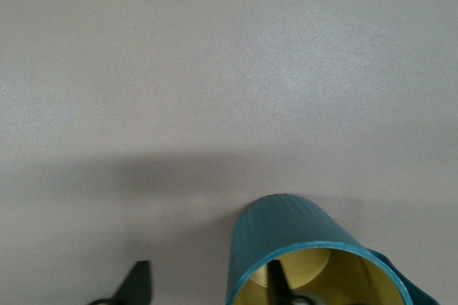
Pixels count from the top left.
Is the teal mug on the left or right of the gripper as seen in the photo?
right
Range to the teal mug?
approx. 8.2 inches
